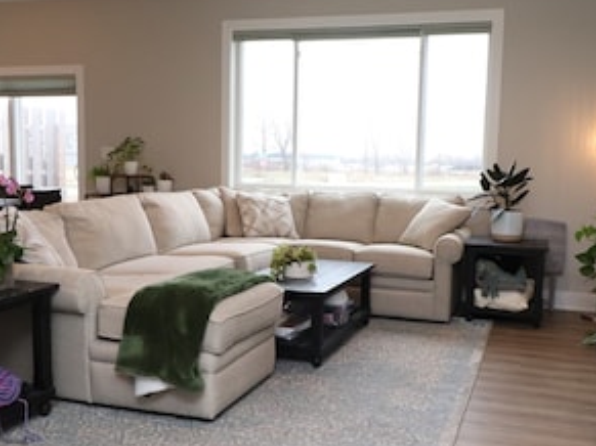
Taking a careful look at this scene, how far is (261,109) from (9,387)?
12.8 feet

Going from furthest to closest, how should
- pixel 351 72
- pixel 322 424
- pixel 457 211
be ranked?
pixel 351 72
pixel 457 211
pixel 322 424

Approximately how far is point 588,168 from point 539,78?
0.83m

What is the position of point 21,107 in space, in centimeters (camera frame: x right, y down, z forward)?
(-286, -120, 700)

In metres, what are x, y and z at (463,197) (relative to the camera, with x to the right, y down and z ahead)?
(1.39, -0.21, 5.32)

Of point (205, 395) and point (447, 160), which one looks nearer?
point (205, 395)

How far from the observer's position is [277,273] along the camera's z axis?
3.83 m

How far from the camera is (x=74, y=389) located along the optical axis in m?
3.08

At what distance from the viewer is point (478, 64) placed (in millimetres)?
5407

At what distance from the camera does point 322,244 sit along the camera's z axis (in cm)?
505

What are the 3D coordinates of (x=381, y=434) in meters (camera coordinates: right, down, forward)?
(0.36, 0.91, 2.73)

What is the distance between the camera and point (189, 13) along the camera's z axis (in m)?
6.23

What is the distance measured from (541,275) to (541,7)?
7.19 feet

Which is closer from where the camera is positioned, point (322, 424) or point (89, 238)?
point (322, 424)

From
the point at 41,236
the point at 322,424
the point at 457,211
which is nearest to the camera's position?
the point at 322,424

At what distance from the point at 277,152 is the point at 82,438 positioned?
3.86 meters

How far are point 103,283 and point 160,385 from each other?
2.04 ft

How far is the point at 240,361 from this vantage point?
3064 mm

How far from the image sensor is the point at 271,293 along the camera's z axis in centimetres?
329

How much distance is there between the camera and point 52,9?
22.0 ft

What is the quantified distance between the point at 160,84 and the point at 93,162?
1085 mm

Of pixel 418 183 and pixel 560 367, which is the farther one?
pixel 418 183

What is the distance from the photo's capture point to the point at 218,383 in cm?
288
